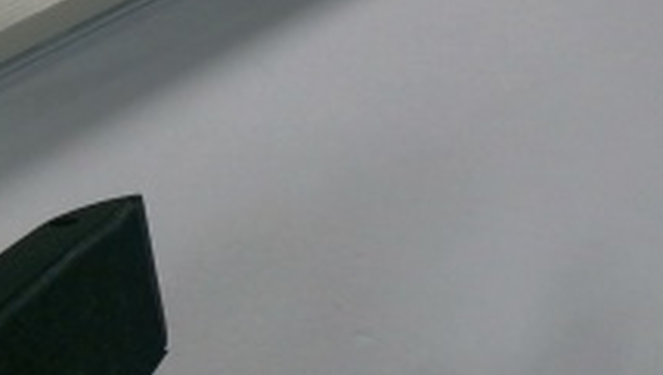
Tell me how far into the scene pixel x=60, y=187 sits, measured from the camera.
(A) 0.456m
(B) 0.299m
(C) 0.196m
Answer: (C) 0.196m
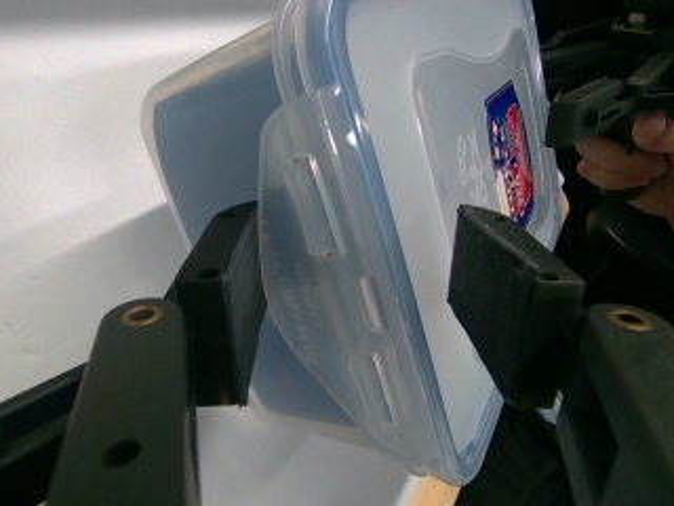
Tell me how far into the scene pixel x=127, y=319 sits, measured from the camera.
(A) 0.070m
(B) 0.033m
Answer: (A) 0.070m
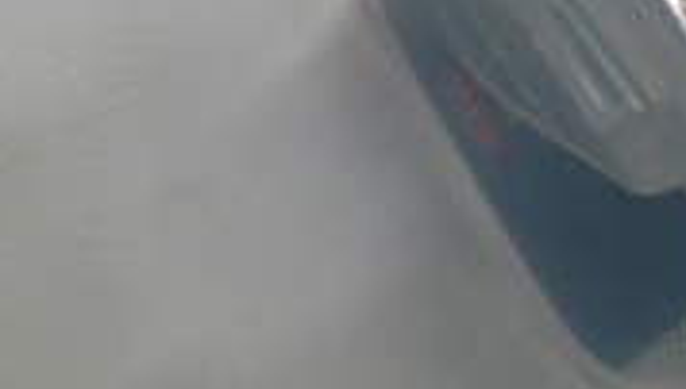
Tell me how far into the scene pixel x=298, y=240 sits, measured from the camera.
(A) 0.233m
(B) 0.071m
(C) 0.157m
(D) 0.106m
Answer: (C) 0.157m
